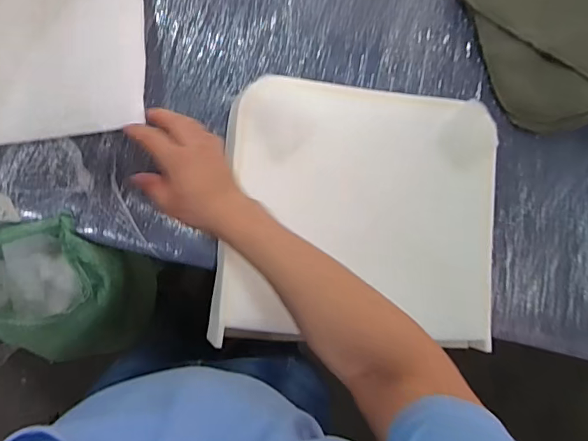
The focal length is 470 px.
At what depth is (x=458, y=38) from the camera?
888 mm

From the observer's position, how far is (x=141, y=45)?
64.5 centimetres

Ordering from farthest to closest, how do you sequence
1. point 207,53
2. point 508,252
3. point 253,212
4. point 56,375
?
point 56,375 → point 508,252 → point 207,53 → point 253,212

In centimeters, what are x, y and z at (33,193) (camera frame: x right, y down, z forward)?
(-41.2, -4.3, 70.5)

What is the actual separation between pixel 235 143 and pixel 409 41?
15.65 inches

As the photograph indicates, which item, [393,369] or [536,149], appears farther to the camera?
[536,149]

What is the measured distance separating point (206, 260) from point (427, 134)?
428 mm

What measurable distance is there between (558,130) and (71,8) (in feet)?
2.815

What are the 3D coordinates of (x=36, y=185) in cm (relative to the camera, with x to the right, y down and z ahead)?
(-40.8, -5.5, 70.6)

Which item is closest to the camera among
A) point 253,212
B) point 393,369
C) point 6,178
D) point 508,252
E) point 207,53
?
point 393,369

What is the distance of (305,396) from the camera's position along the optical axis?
28.26 inches

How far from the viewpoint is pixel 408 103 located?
79.4 cm

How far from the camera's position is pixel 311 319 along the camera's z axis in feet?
1.591

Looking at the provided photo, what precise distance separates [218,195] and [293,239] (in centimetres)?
9.3

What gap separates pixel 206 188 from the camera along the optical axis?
50.7cm

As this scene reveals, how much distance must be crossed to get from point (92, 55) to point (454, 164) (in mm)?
600

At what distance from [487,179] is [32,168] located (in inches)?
29.28

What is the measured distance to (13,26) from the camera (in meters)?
0.572

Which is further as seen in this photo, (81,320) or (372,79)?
(372,79)

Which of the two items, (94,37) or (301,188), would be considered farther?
(301,188)

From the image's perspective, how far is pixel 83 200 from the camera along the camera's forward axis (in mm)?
724

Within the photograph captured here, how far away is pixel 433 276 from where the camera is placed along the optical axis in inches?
32.31

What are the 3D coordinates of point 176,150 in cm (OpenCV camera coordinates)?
(-13.3, -7.9, 51.0)
